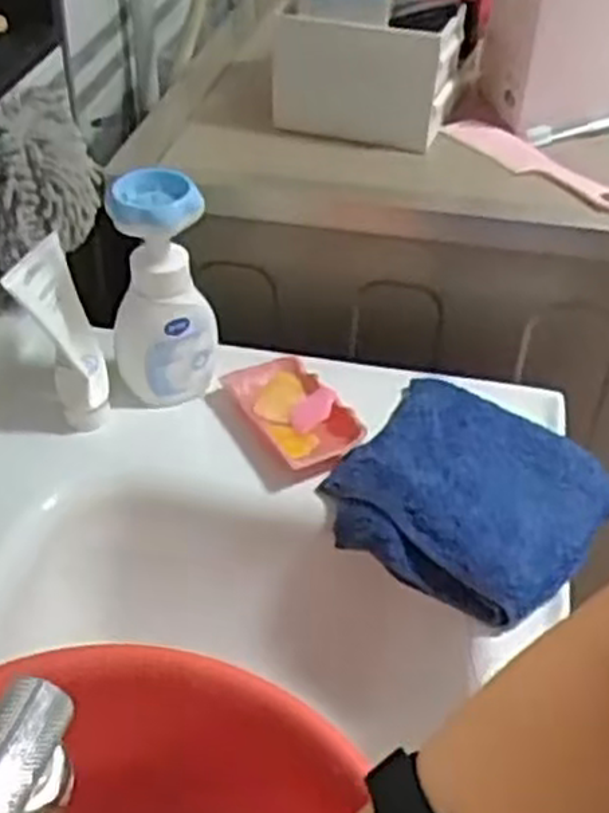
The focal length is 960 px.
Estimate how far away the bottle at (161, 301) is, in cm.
74.1
